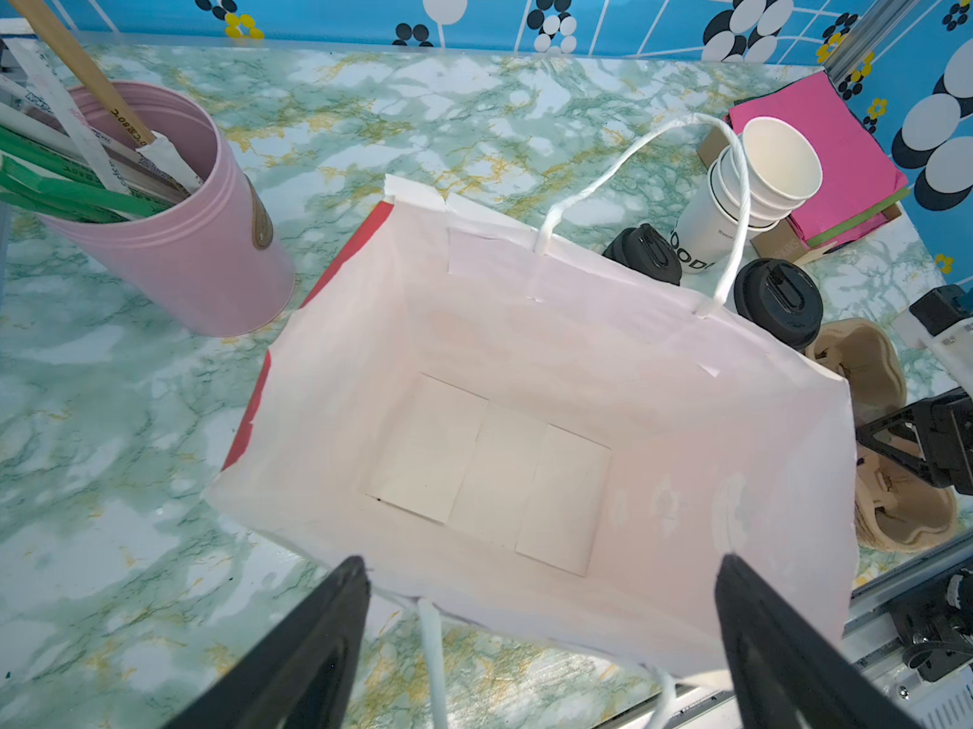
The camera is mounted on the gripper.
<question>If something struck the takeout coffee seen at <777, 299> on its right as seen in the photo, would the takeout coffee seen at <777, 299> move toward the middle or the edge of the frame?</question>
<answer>the middle</answer>
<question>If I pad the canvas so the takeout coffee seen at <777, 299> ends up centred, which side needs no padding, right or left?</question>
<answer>left</answer>
